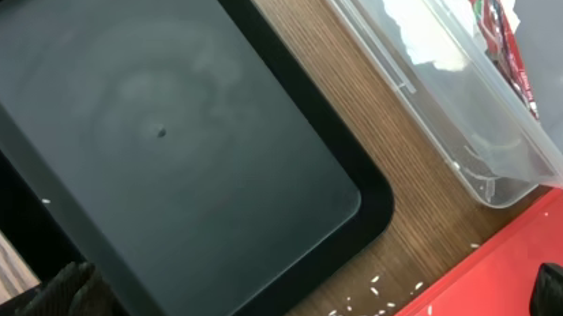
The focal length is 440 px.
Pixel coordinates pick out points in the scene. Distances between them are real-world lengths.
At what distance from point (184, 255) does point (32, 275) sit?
0.091 m

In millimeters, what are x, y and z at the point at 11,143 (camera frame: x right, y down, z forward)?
(-167, -10, 291)

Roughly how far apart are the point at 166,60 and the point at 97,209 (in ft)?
0.346

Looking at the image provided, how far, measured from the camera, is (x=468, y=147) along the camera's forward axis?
1.028ft

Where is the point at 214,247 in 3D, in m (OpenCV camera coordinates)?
(-0.043, 0.058, 0.300)

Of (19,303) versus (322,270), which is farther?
(322,270)

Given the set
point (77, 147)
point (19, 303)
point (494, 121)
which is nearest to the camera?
point (19, 303)

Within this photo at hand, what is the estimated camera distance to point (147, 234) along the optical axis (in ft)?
0.973

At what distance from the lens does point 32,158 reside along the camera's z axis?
0.292 m

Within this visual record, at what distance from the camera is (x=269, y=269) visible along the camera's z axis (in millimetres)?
302

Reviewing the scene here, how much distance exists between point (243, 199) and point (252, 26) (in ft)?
0.385

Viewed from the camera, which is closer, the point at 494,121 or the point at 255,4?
the point at 494,121

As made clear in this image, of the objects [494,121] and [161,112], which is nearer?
[494,121]

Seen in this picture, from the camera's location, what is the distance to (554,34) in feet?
1.068

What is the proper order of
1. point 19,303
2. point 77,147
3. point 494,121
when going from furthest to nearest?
1. point 77,147
2. point 494,121
3. point 19,303

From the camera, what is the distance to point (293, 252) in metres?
0.304

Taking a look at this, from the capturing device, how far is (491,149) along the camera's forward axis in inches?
11.45

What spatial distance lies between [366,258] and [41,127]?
0.229m

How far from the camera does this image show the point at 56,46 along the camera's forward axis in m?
0.294

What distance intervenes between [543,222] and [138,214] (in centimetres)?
29.0

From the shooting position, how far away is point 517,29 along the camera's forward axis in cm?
32.3

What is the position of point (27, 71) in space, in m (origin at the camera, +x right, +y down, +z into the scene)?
(-0.160, -0.056, 0.293)

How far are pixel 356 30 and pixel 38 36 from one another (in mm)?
211
